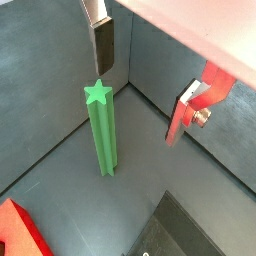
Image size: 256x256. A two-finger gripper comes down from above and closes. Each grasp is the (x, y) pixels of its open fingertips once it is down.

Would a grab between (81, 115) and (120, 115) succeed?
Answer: Yes

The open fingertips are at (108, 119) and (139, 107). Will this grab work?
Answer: No

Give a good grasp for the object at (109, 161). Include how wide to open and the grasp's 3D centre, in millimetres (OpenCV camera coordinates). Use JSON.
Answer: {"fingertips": [[81, 118], [121, 109]], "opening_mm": 55, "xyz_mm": [-32, -16, 213]}

